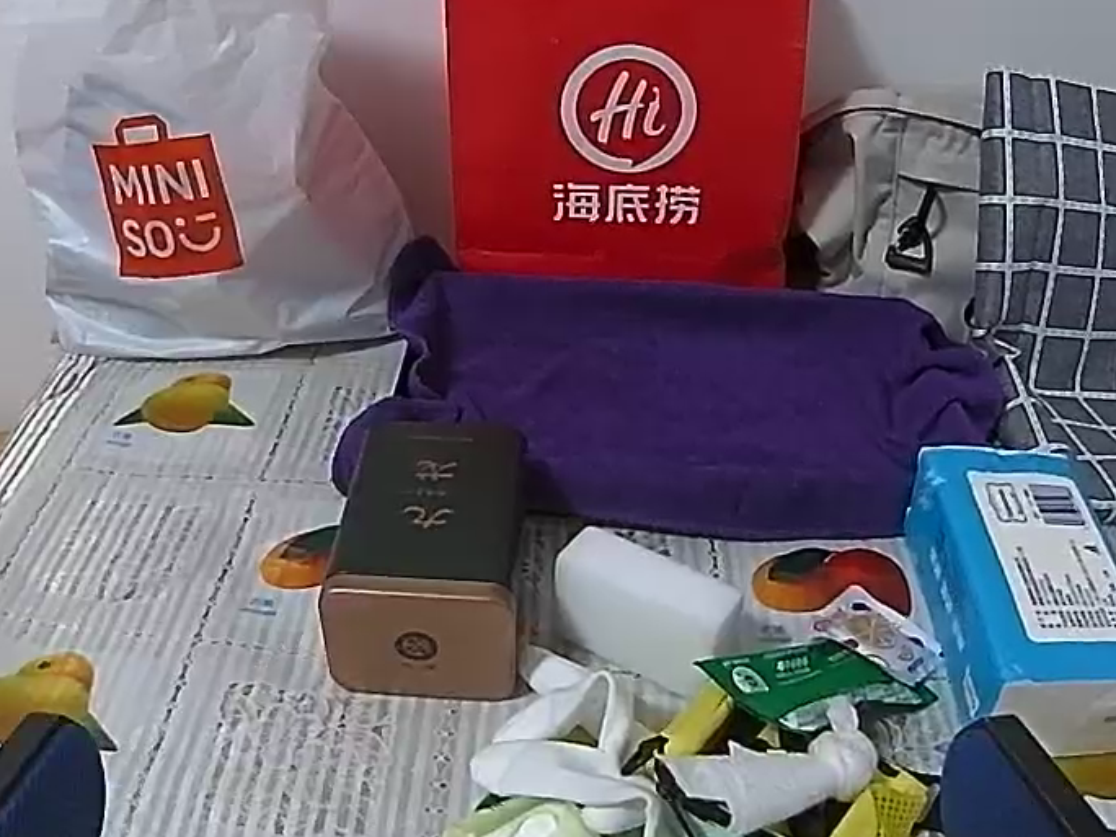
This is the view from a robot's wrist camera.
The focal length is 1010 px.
Horizontal direction for moving the brown tin @ (418,570) to the blue tissue brick @ (1033,594)? (left/right)

right

Is the brown tin @ (418,570) small enough across to fit between gripper fingers set to 11 centimetres? True or false?

true

